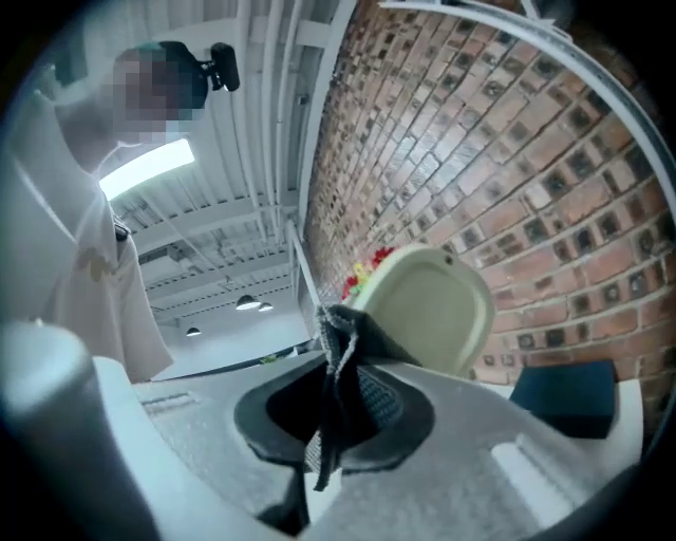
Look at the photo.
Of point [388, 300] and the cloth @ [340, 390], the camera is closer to the cloth @ [340, 390].
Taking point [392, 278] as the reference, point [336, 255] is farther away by 118 centimetres.
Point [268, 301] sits 458 centimetres from the camera.
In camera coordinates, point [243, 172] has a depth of 158 centimetres.
